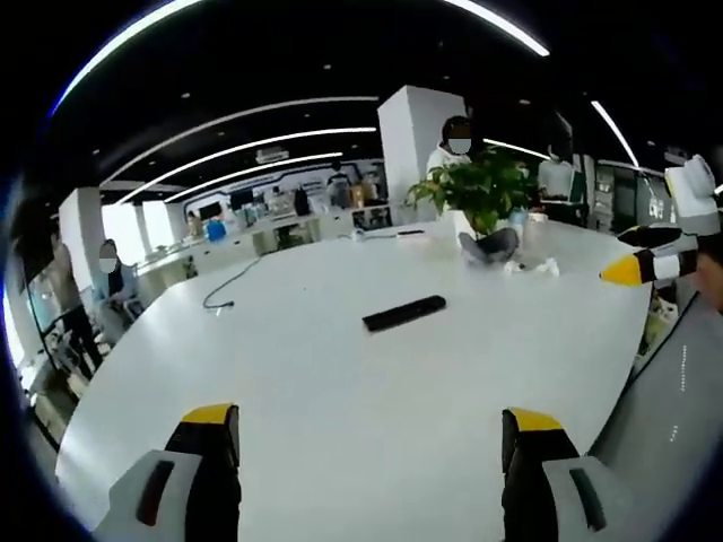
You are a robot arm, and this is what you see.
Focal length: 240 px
Estimate how far from the lens the potted plant seen at (485, 200) is. About 56.7 centimetres.
Estimate the real-world distance between the large white table seen at (339, 384) and point (220, 331). Around 31.8 centimetres, point to point.
Check if the black remote control seen at (403, 312) is closer to camera than the large white table seen at (339, 384). True or false? False
How much greater is the camera distance to point (220, 331) than to point (397, 357)? Depth difference is 11.2 centimetres.
Give the depth of point (517, 226) relative to the camera. The depth is 57.3 centimetres.
Report the depth value at point (188, 169). Its depth is about 369.0 centimetres.
